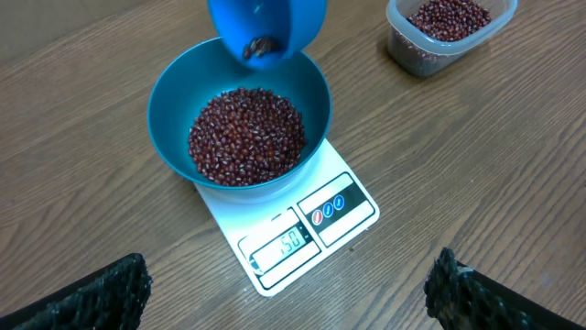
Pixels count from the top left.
Which direction and how far sideways to align the fingertips with the blue bowl @ (298, 14)? [mm] Number only. Positive means left.
Answer:
-3
how far do the fingers have to go forward to get to the blue bowl @ (298, 14)
[mm] Number only.
Answer:
145
Is the white scale @ (287, 221) beyond where the jaws end up after a 290 mm advance along their pointing direction? Reply YES or NO.
Answer:
NO
how much do we shift the wrist sideways to center the fingers on the white scale @ (287, 221)
[mm] Number only. Positive means left.
Answer:
6
